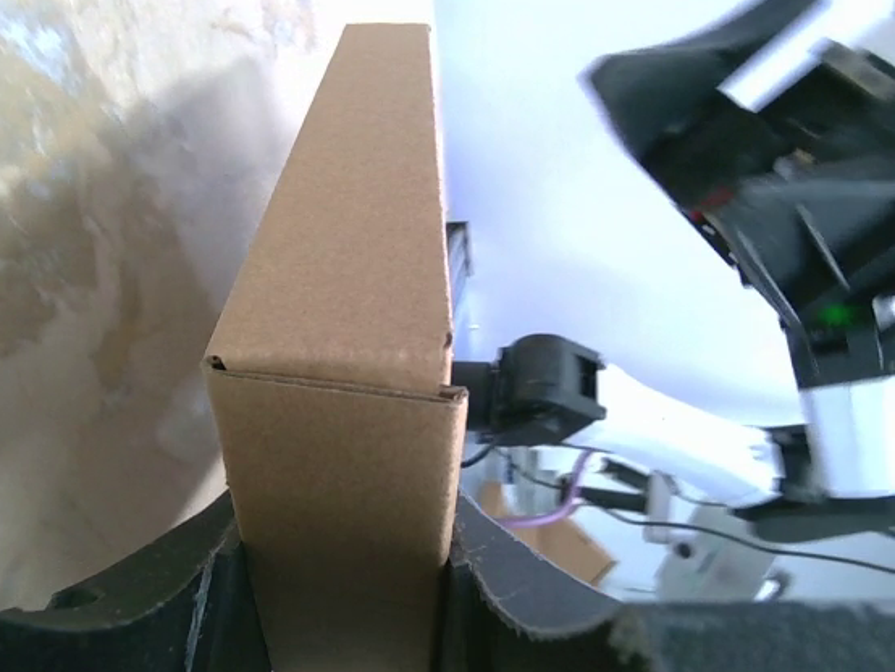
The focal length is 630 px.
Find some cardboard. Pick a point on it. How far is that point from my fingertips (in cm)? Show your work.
Where the fingertips would meet: pixel (353, 469), depth ≈ 14.8 cm
Cardboard: pixel (340, 417), depth ≈ 8.1 cm
Ahead = object depth - fingertip depth = 8.1 - 14.8 = -6.7 cm
Right of the fingertips ≈ 0.2 cm
Down from the fingertips ≈ -1.8 cm
Distance = √(ahead² + right² + down²) = √((-6.7)² + 0.2² + (-1.8)²) = 6.9 cm
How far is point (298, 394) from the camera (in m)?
0.08
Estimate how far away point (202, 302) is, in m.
0.25
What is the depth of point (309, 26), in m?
0.34
